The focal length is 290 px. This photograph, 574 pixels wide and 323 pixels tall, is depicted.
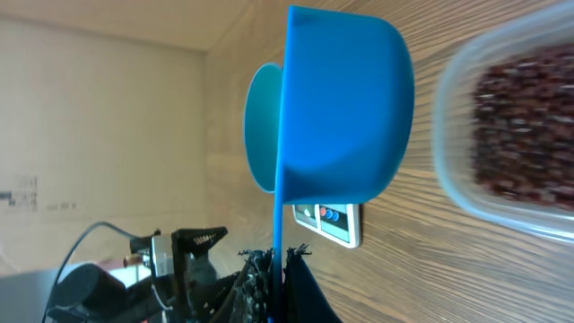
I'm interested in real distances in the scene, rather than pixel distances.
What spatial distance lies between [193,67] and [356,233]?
3.033ft

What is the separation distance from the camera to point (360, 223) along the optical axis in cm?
37.9

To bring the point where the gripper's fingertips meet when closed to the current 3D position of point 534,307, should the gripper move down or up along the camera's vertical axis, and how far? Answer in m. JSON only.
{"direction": "down", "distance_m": 0.074}

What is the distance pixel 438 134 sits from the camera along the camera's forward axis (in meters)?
0.201

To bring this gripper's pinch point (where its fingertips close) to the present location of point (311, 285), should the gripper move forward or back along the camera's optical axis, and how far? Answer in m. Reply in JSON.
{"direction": "back", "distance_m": 0.026}

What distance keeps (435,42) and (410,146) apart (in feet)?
0.342

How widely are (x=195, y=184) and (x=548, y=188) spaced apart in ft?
3.553

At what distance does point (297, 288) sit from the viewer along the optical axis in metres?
0.067

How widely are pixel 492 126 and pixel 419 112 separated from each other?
0.107 m

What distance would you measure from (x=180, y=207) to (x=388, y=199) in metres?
0.935

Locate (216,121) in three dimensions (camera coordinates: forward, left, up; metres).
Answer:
(1.007, 0.235, 0.133)

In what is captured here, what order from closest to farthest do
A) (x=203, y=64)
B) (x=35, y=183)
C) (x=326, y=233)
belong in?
(x=326, y=233)
(x=35, y=183)
(x=203, y=64)

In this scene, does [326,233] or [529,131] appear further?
[326,233]

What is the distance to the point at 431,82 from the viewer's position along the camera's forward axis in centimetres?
28.3

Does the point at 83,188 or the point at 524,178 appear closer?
the point at 524,178

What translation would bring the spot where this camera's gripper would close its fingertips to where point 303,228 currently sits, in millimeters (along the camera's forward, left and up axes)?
(410, -33, -84)

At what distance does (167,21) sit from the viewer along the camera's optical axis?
2.660 feet

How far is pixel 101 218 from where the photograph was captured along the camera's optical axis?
97.3 cm

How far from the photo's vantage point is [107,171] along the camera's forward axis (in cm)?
96.6

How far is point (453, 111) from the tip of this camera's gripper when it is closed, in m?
0.172

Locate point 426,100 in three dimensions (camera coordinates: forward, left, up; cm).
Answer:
(29.0, -14.2, 5.9)

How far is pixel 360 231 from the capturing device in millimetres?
378

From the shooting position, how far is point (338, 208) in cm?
38.7

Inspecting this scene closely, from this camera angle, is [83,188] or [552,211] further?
[83,188]

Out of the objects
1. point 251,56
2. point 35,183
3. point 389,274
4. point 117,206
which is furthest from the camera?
point 117,206

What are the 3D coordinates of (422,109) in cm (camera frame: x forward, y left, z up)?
(29.3, -14.0, 5.2)

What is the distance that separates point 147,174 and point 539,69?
1.077 metres
